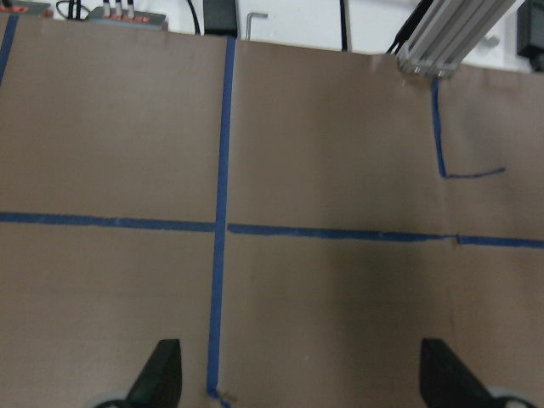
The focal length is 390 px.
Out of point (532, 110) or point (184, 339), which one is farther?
point (532, 110)

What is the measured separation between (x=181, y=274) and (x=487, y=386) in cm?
31.7

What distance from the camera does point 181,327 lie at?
0.36 metres

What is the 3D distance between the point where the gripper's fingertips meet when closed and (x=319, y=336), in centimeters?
22.7

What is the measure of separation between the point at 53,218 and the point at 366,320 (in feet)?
1.04

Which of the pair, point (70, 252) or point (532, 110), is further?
point (532, 110)

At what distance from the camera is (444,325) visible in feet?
1.30

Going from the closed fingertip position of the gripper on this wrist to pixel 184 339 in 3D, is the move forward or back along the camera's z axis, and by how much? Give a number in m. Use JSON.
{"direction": "forward", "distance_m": 0.198}

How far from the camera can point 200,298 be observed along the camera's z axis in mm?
370

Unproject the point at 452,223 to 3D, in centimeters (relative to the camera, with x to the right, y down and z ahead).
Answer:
(19.5, 2.0, 43.2)

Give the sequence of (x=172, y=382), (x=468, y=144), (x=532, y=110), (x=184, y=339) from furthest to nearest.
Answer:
1. (x=532, y=110)
2. (x=468, y=144)
3. (x=184, y=339)
4. (x=172, y=382)

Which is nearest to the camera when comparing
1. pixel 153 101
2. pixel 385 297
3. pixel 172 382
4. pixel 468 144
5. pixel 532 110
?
pixel 172 382

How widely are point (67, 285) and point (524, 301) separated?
0.46 meters

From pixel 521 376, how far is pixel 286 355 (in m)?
0.24

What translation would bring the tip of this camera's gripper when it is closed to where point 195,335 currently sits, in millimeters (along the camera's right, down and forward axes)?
(-84, 61, 200)

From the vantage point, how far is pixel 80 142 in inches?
15.79

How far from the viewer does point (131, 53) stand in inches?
17.35

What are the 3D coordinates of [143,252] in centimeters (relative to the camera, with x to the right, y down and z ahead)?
(-12.5, 4.5, 37.6)

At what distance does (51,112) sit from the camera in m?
0.41

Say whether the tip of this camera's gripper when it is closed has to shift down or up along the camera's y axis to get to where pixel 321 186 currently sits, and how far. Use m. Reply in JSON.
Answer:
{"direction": "up", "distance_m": 0.078}

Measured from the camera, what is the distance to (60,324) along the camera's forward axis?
0.35 meters

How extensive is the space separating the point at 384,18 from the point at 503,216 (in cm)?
35.3

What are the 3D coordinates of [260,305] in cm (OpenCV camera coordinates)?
(-1.3, 9.5, 37.6)

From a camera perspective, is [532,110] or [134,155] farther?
[532,110]

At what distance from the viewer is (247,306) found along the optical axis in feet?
1.23

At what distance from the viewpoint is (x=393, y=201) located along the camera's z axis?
1.411 ft

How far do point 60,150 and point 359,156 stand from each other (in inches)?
12.34
